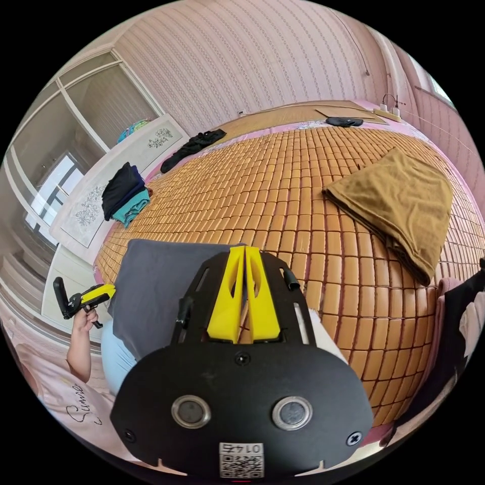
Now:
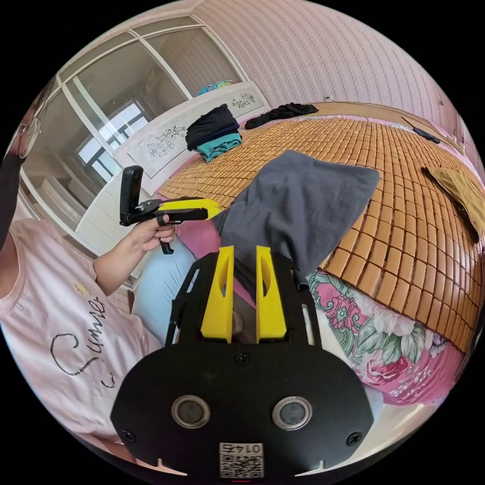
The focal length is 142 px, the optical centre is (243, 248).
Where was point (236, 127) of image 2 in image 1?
[141, 185]
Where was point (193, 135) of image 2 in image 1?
[106, 203]
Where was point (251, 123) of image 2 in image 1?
[164, 166]
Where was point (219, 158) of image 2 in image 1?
[135, 221]
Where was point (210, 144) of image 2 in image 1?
[122, 211]
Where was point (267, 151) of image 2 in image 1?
[162, 216]
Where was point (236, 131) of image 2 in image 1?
[143, 189]
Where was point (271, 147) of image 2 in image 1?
[166, 208]
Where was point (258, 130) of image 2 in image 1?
[168, 177]
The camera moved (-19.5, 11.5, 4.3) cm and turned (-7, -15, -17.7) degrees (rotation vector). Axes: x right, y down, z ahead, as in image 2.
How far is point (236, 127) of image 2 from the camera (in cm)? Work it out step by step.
In image 1: (141, 185)
Lens distortion: too large to triangulate
Depth by eye ~ 58.5 cm
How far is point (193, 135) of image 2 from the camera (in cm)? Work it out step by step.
In image 1: (106, 203)
Lens distortion: too large to triangulate
Depth by eye ~ 60.0 cm
